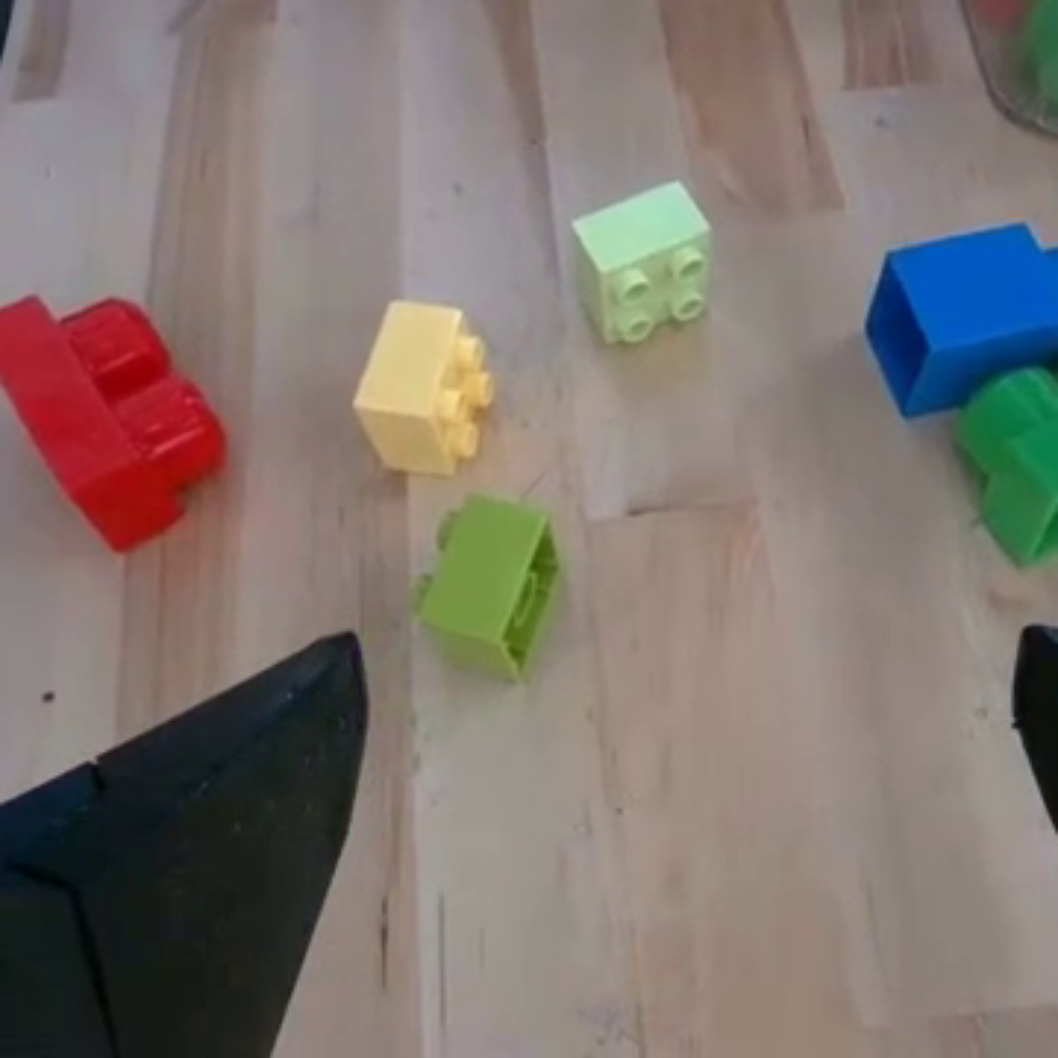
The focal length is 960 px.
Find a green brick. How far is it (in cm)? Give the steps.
Location: (645, 239)
Edge pixels: (622, 204), (667, 319)
Span in pixels = √((667 - 622)² + (319 - 204)²) = 123 px
Actual span ≈ 3.3 cm
Distance from the camera = focal length · actual span / span in pixels = 960 · 3.3 / 123 = 25.8 cm
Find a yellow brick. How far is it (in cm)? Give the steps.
Location: (424, 398)
Edge pixels: (403, 467), (449, 310)
Span in pixels = √((449 - 403)² + (467 - 310)²) = 164 px
Actual span ≈ 4.2 cm
Distance from the camera = focal length · actual span / span in pixels = 960 · 4.2 / 164 = 24.6 cm
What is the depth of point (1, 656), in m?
0.24
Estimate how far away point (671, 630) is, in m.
0.23
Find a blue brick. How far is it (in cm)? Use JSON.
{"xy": [991, 304], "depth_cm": 23.4}
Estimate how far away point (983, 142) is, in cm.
29.7
